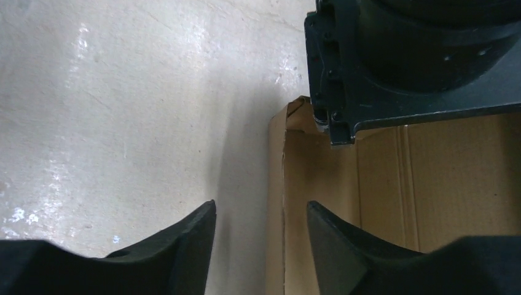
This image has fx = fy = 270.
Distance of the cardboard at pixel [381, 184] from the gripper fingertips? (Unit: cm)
12 cm, roughly.

